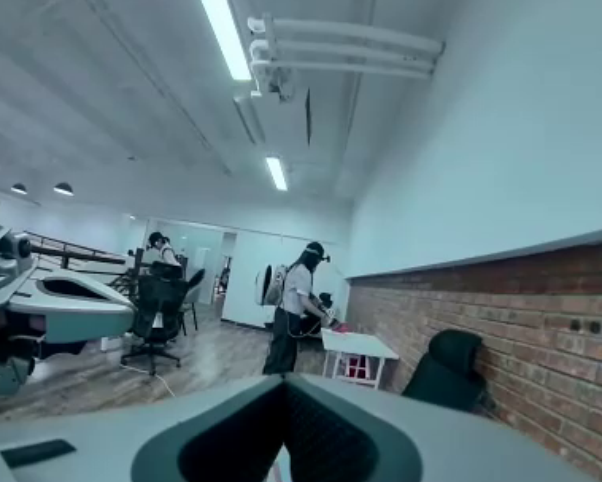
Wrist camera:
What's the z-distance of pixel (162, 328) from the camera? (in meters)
roughly 2.088 meters
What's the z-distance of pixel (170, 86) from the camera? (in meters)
roughly 2.484 meters
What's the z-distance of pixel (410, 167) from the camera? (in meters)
roughly 1.737 meters
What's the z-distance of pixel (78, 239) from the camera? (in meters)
roughly 4.553 meters
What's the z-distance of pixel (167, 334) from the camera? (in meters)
roughly 2.109 meters
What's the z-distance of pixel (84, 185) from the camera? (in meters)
roughly 4.863 meters
